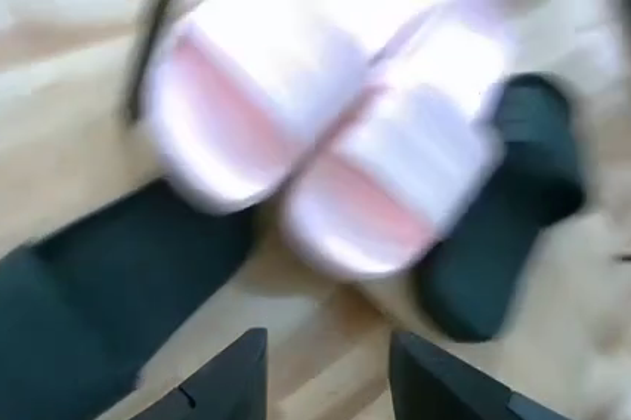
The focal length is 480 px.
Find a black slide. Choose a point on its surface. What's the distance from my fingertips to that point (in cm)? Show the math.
Where the fingertips would meet: pixel (338, 354), depth: about 11.0 cm
Black slide: pixel (19, 355), depth: about 23.7 cm
Forward = object depth - fingertip depth = 23.7 - 11.0 = 12.7 cm
Right of the fingertips: about -14.7 cm
Down from the fingertips: about 2.3 cm
Total distance = sqrt(forward^2 + right^2 + down^2) = sqrt(12.7^2 + (-14.7)^2 + 2.3^2) = 19.6 cm
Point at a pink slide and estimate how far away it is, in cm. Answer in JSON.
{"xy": [293, 90], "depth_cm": 25.4}
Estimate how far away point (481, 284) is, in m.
0.324
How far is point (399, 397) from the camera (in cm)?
9.5
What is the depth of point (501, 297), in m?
0.331
